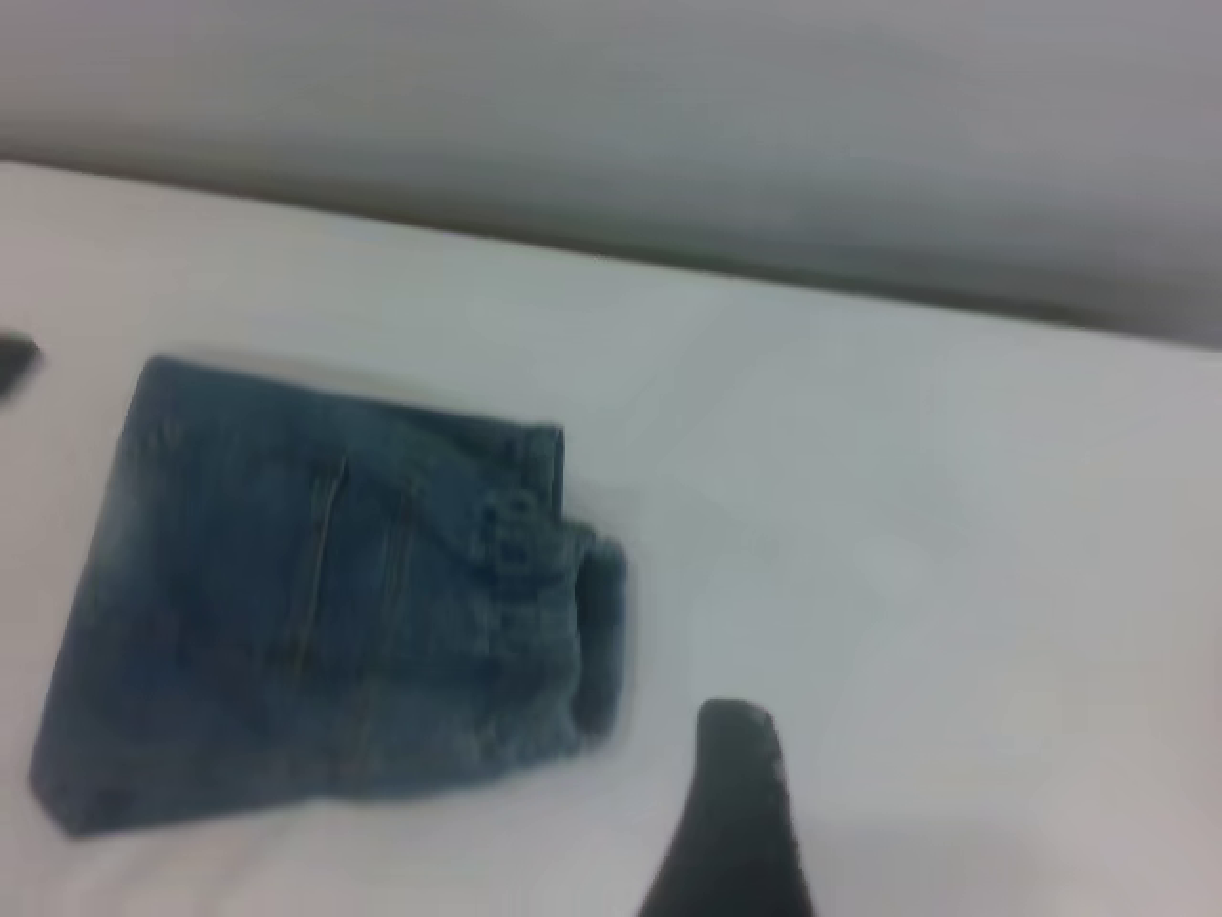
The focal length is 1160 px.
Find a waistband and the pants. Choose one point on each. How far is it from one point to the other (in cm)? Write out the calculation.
Waistband: pixel (554, 614), depth ≈ 54.4 cm
Pants: pixel (308, 593), depth ≈ 57.0 cm
Offset across the image ≈ 12.2 cm
Depth offset = 57.0 − 54.4 = 2.6 cm
Distance = √(offset across the image² + depth offset²) = √(12.2² + 2.6²) = 12.5 cm
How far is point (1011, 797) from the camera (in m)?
0.563
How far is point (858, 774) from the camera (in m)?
0.572
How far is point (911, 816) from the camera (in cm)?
56.3
